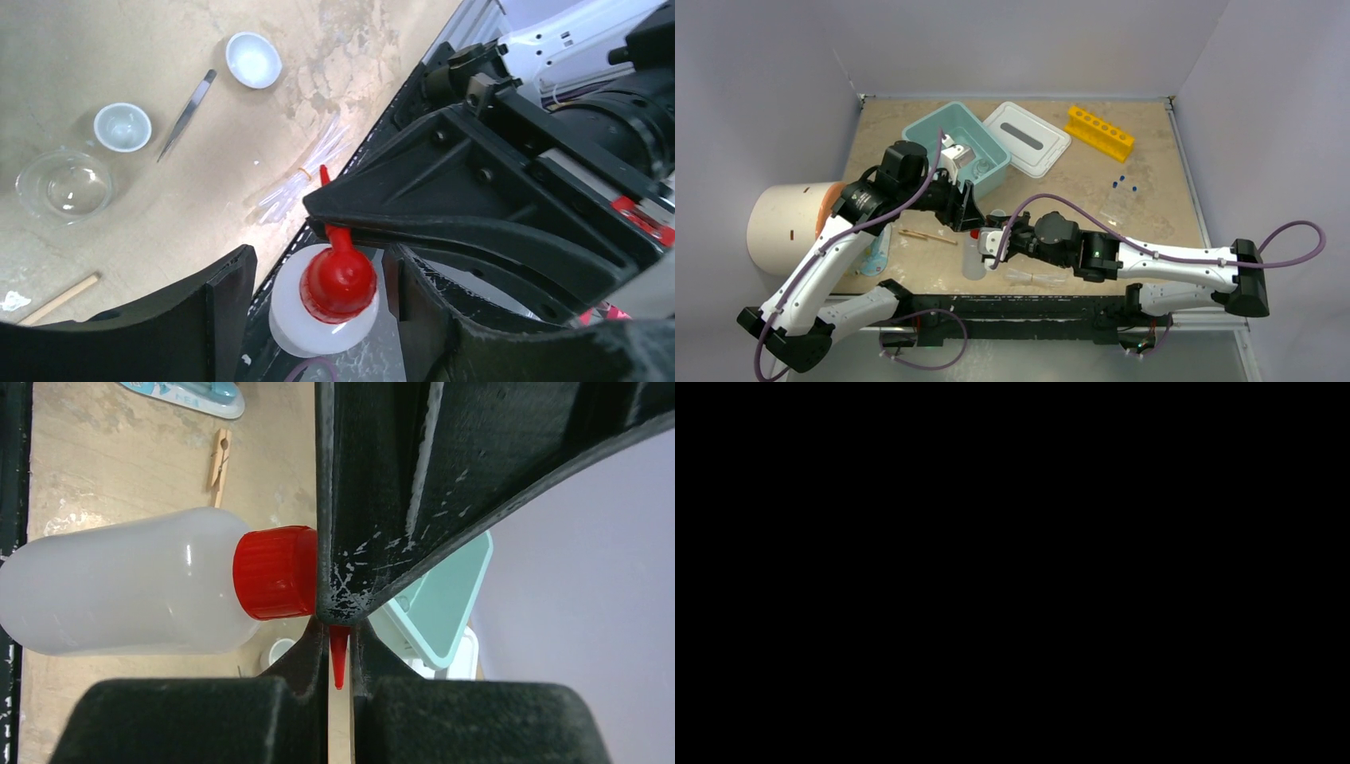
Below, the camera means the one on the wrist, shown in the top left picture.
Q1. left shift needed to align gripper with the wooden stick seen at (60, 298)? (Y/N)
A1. Y

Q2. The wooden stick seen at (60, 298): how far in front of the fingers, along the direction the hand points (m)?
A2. approximately 0.055 m

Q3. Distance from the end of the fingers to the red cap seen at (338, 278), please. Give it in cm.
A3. approximately 1.5 cm

